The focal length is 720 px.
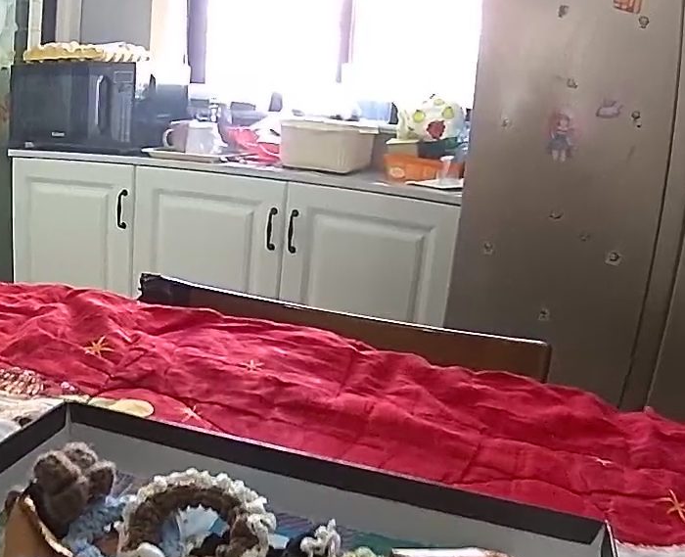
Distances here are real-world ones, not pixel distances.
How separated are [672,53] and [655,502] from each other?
3.554 ft

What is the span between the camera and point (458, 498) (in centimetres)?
36.6

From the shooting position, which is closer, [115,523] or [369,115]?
[115,523]

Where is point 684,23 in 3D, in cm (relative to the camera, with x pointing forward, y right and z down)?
(123.5, 66.6, -50.6)

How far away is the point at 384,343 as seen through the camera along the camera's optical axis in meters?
0.740

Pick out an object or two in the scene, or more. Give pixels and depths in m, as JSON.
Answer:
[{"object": "brown-and-cream crochet scrunchie", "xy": [192, 513], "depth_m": 0.332}, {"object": "shallow black box", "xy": [520, 508], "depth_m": 0.360}]

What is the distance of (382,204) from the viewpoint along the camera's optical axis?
1.840 m

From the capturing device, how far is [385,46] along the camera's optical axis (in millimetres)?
2206

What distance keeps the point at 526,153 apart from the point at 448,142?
57.9cm

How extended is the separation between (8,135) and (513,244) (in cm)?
164.9

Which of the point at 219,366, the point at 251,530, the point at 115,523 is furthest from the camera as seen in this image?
the point at 219,366

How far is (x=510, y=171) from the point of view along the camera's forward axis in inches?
54.58

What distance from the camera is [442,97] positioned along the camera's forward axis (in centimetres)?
199.9

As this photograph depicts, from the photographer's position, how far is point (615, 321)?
137.9 cm

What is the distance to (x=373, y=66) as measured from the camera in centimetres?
222.9

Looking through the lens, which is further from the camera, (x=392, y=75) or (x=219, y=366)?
(x=392, y=75)

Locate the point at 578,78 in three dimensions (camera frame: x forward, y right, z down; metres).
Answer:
(1.313, 0.457, -0.388)

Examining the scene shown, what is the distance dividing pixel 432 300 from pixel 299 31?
3.338 ft
